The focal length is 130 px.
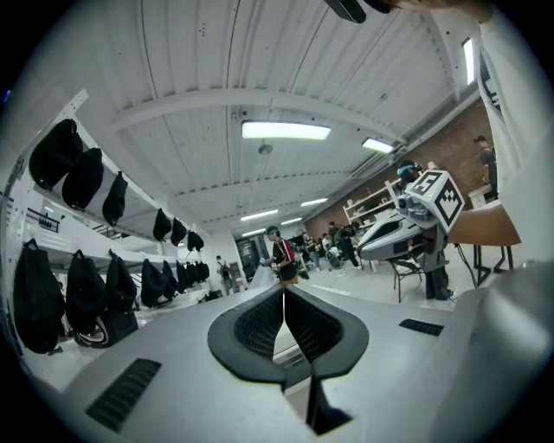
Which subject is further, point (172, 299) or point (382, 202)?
point (382, 202)

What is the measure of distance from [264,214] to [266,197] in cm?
58.2

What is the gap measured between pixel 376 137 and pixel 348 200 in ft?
9.160

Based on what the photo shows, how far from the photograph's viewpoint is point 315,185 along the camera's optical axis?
14.101ft

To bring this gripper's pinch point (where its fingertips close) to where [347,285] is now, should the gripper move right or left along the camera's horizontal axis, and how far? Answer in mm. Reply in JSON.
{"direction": "right", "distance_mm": 1504}

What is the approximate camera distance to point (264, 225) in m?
4.909

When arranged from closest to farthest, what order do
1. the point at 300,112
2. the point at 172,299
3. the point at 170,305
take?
the point at 170,305, the point at 172,299, the point at 300,112

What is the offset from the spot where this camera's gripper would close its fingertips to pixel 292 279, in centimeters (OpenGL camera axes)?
(19.9, -99.4, -209.5)

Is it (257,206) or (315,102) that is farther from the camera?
(257,206)

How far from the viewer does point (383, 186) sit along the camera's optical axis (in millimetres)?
3570

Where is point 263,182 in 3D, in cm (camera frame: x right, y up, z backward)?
(-41.8, 92.5, -316.5)

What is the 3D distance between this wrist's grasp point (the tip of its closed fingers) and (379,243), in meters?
0.166

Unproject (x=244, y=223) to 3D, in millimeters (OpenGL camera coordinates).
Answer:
(-1316, -128, -4702)

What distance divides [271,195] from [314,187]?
1.564 m

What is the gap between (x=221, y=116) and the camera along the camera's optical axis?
4.234 feet

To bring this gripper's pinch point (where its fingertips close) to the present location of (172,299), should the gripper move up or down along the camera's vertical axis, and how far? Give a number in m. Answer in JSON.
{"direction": "down", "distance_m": 0.806}

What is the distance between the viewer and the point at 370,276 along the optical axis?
2.486 meters

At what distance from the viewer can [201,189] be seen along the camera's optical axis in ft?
8.499

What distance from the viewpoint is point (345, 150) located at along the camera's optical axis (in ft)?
9.249

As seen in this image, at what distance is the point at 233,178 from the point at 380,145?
325.1 centimetres

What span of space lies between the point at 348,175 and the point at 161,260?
16.721 ft

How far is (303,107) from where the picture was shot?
1.302 meters

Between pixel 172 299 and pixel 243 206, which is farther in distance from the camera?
pixel 243 206

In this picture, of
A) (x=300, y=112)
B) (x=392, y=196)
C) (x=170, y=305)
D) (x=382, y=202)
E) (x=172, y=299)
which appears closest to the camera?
(x=170, y=305)

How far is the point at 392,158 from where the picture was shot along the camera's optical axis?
2.974m

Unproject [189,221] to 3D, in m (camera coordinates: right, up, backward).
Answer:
(-2.445, -0.047, -3.100)

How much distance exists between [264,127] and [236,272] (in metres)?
4.759
